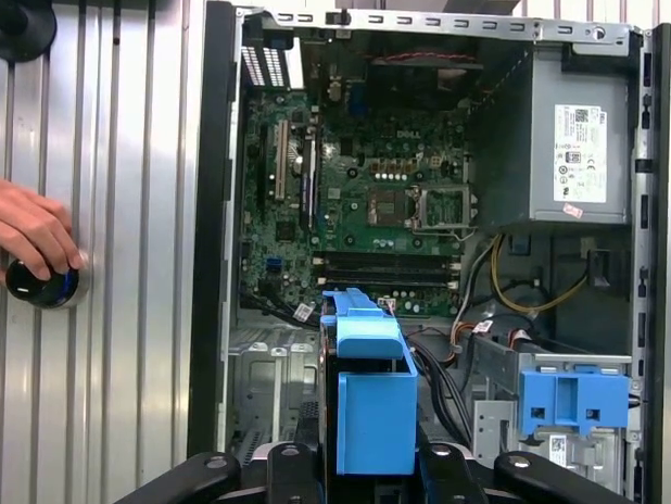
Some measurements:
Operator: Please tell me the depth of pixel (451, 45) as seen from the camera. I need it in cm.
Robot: ~34.0 centimeters
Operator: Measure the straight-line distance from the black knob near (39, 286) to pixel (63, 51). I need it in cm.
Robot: ~27.7 centimeters
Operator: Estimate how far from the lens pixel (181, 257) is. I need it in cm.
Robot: ~49.0 centimeters
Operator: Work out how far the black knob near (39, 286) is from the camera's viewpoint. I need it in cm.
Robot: ~43.4 centimeters
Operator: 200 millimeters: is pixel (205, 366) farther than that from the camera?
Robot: yep
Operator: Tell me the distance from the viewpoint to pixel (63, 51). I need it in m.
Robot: ~0.496 meters
